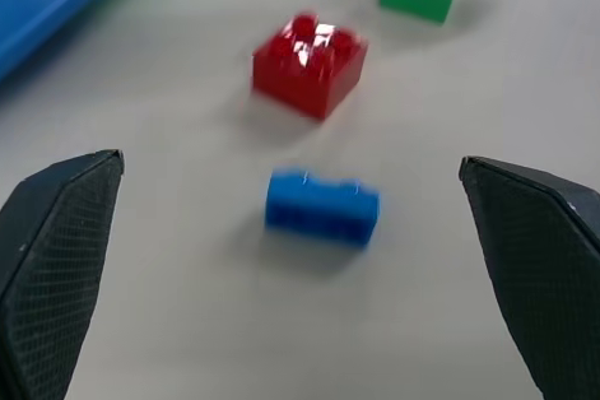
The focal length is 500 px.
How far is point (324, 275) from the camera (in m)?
0.14
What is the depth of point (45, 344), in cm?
6.5
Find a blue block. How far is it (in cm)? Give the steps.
Location: (305, 204)
Endpoints: (268, 194), (376, 218)
Size in the image = sqrt((376 - 268)**2 + (218 - 194)**2) = 111 px
Real size ~ 3.1 cm
Distance = focal length * real size / size in the image = 500 * 3.1 / 111 = 14.0 cm
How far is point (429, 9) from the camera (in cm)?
22.6
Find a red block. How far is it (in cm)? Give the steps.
Location: (307, 66)
Endpoints: (267, 43), (353, 85)
Size in the image = sqrt((353 - 267)**2 + (85 - 43)**2) = 96 px
Real size ~ 3.6 cm
Distance = focal length * real size / size in the image = 500 * 3.6 / 96 = 18.8 cm
